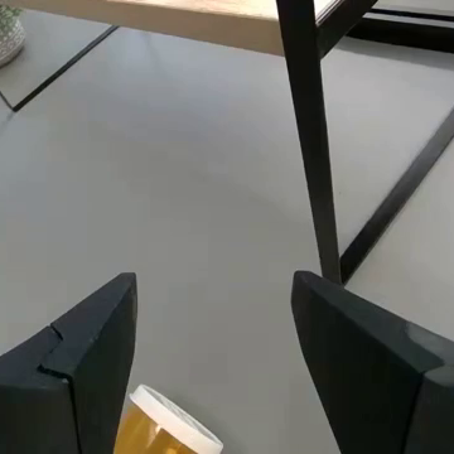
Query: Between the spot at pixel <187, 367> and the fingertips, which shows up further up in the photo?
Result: The fingertips
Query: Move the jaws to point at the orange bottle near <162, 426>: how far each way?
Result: Left by 2 centimetres, then down by 8 centimetres
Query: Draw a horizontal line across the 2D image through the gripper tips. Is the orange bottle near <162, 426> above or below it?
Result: Below
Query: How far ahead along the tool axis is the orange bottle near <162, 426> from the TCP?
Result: About 3 centimetres
